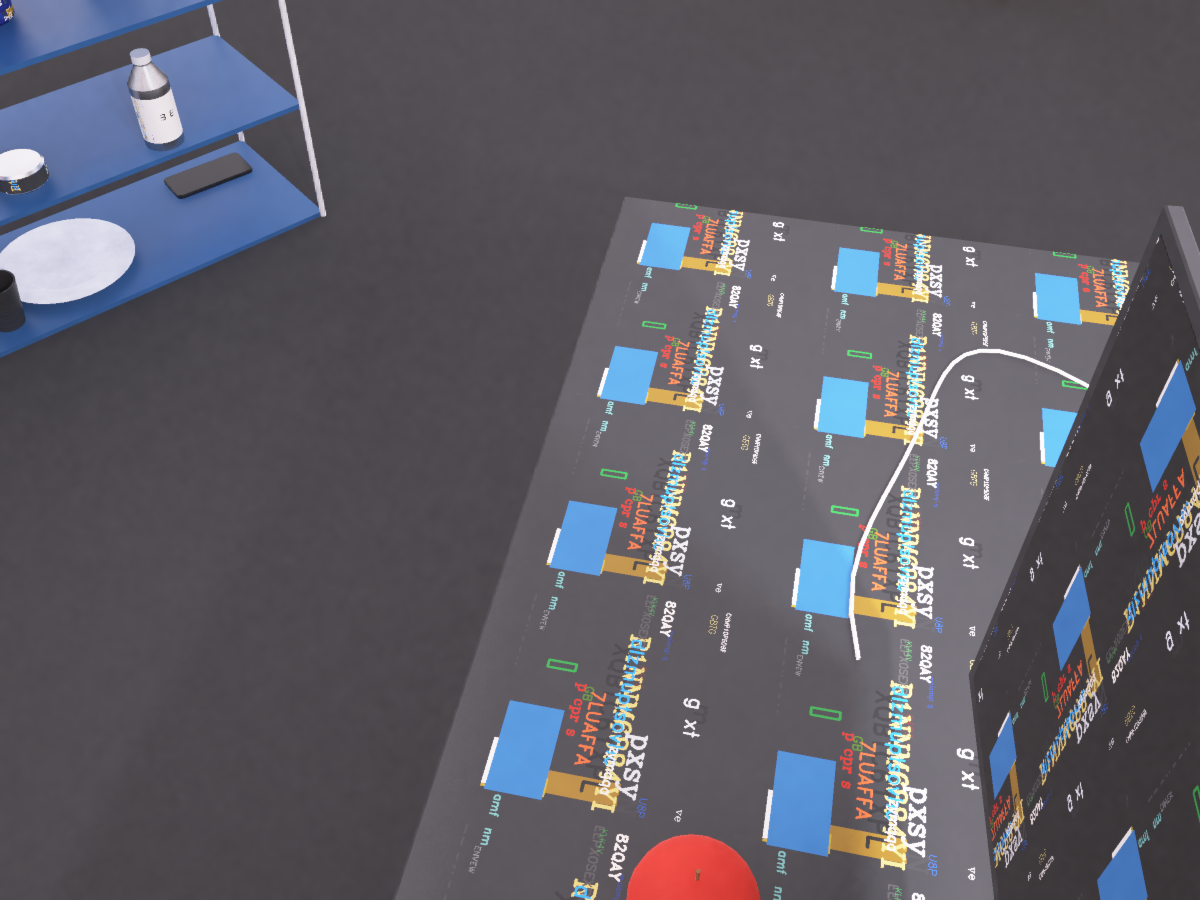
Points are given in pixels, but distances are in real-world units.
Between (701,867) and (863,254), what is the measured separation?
27.12 inches

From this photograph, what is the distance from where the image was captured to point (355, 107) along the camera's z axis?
2571 mm

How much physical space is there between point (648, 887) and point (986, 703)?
0.23m

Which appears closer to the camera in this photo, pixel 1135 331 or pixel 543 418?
pixel 1135 331

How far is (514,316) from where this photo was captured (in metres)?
2.12

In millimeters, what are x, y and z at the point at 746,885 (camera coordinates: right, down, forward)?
(84, 250, 702)

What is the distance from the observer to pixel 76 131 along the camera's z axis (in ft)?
6.81

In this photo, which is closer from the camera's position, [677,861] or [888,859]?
[677,861]

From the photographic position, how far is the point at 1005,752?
2.222ft

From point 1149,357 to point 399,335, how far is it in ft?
5.52

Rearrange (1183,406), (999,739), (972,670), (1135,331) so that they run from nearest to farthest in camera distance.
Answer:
1. (1183,406)
2. (1135,331)
3. (999,739)
4. (972,670)

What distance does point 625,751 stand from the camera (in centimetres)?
82.9

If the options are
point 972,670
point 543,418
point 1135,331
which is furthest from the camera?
point 543,418

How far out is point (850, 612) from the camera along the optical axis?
2.967 ft

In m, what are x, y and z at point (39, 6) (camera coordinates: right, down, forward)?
(-0.871, -0.689, 1.900)

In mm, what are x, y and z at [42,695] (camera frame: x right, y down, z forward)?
(-731, 322, 1603)

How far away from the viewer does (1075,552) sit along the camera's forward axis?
0.59 meters

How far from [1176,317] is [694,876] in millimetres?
401

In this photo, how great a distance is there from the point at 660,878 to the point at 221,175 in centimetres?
199.9

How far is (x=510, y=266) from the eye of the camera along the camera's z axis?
2214mm

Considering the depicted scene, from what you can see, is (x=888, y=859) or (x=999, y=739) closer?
(x=999, y=739)

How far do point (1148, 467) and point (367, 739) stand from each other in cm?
123.5

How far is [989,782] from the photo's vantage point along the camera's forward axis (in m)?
0.70
